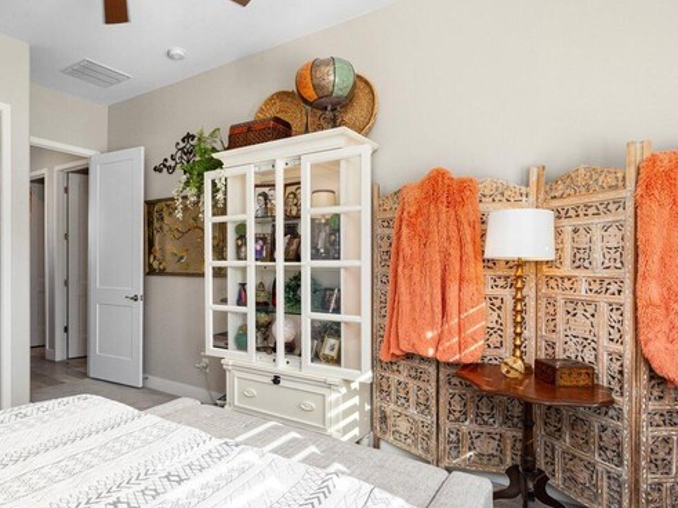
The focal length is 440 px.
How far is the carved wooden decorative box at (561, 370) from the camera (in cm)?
192.7
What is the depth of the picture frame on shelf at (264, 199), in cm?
291.2
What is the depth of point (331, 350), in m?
2.693
